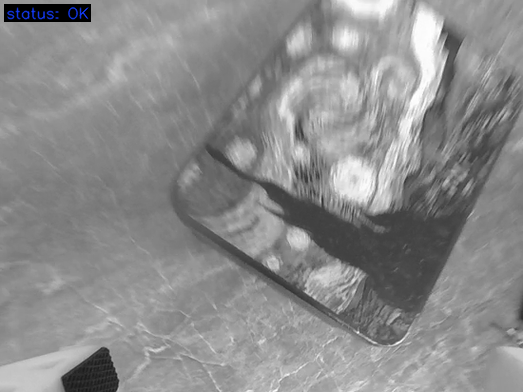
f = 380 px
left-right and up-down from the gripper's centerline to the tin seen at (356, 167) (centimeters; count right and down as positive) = [3, -2]
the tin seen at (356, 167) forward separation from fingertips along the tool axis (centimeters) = 11
